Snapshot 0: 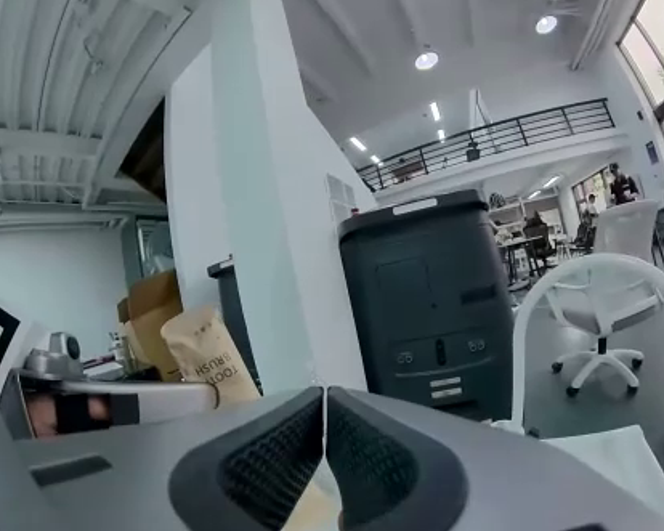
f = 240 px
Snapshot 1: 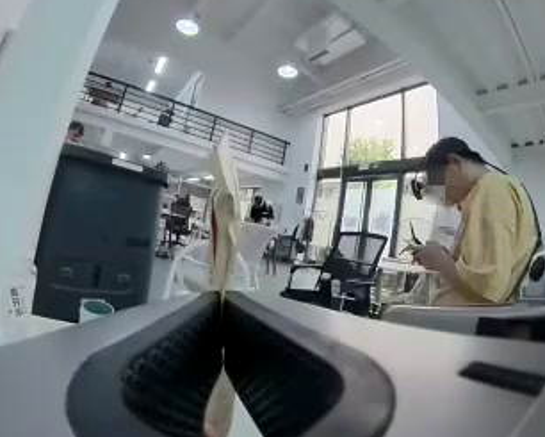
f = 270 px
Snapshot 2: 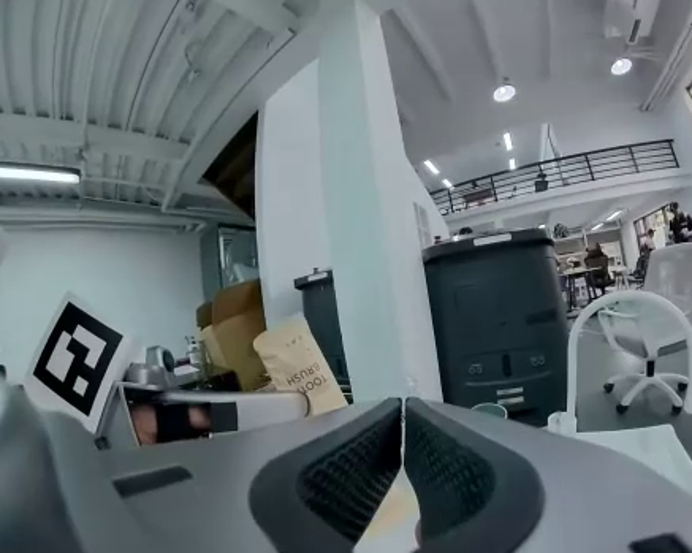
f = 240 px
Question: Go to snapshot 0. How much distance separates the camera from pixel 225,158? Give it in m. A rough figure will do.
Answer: 0.6

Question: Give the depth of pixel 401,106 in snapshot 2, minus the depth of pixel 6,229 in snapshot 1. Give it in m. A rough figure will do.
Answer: 4.3

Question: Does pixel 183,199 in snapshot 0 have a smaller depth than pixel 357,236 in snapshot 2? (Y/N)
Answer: N

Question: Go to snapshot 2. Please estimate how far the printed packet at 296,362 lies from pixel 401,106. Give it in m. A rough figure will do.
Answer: 6.2

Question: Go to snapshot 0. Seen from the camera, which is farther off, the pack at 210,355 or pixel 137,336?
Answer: pixel 137,336

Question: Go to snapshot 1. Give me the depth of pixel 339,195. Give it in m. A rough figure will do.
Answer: 6.4

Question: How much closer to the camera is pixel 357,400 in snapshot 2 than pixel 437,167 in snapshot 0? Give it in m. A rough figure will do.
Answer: 4.7

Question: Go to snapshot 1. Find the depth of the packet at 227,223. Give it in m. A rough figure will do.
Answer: 0.1

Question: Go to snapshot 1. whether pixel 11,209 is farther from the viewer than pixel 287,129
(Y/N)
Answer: N

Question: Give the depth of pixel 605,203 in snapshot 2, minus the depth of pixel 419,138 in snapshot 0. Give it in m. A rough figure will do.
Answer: -2.3

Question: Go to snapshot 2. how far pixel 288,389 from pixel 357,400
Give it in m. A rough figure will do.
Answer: 0.6

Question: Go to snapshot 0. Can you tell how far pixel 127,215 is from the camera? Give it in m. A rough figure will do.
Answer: 2.7

